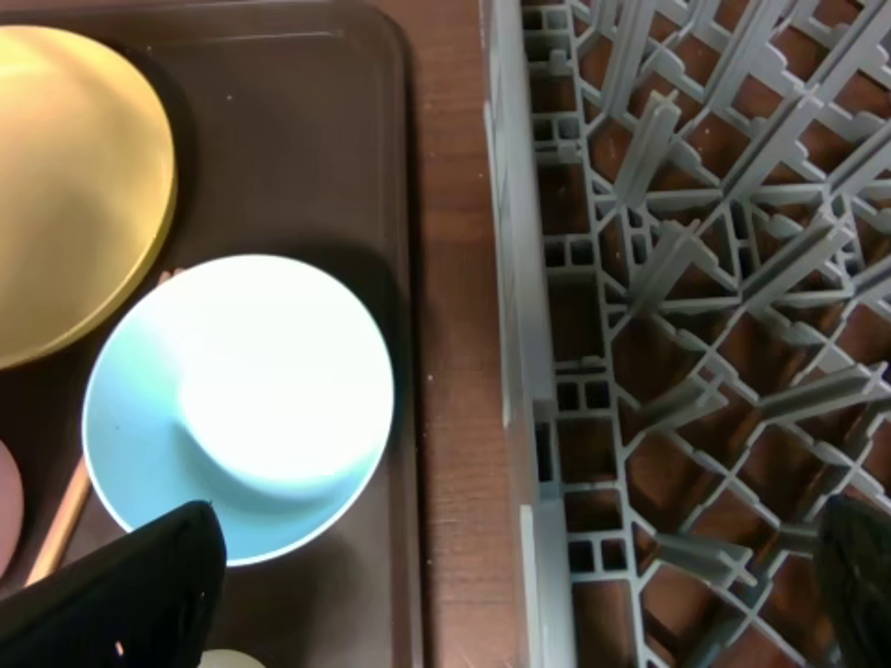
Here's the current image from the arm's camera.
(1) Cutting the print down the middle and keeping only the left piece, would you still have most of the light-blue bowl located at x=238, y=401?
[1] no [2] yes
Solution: [2] yes
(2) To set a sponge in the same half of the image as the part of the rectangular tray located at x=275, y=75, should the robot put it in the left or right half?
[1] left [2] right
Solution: [1] left
